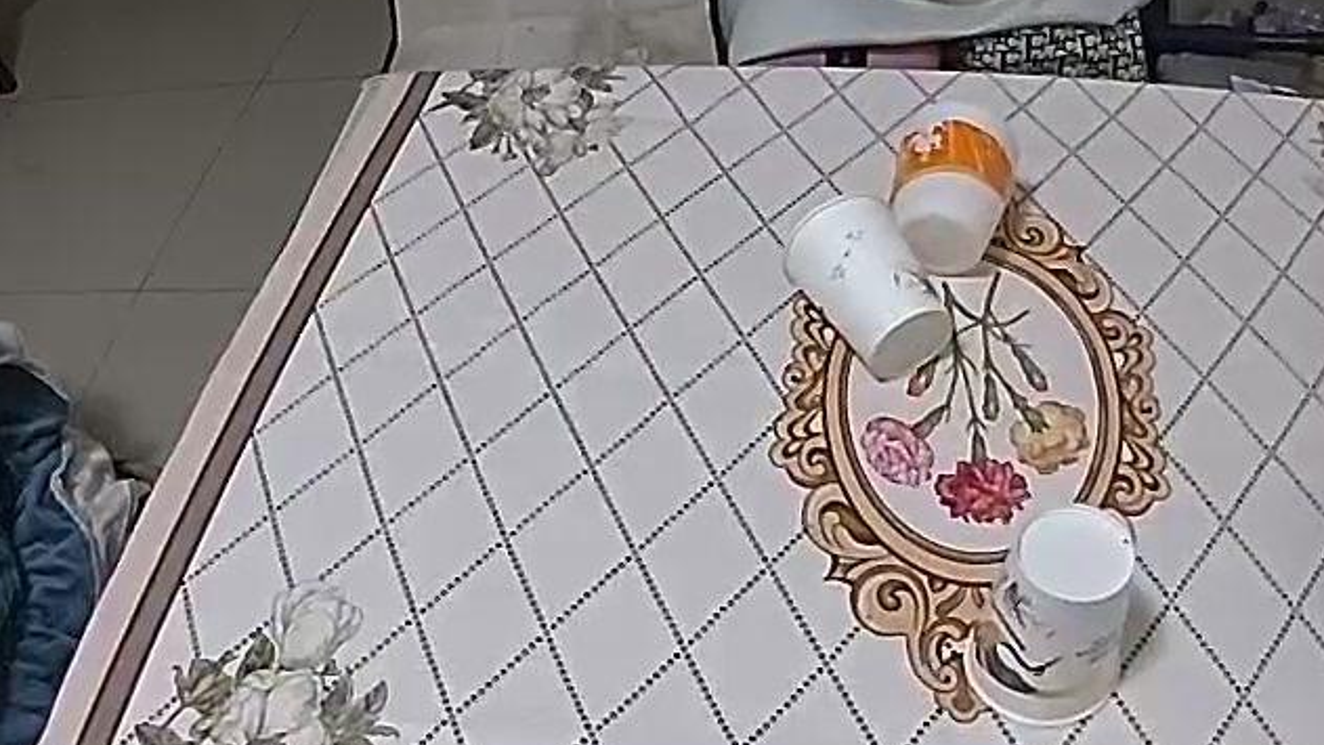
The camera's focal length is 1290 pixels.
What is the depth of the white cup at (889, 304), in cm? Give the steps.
Physical span ≈ 10.7 cm
Opposite edges: (812, 212), (935, 358)
Span in pixels = √((935 − 812)² + (358 − 212)²) = 191 px
Depth = focal length × physical span / span in pixels = 1290 × 10.7 / 191 = 72.3 cm
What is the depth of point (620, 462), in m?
0.688
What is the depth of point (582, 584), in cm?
63.7
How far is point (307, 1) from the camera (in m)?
2.558
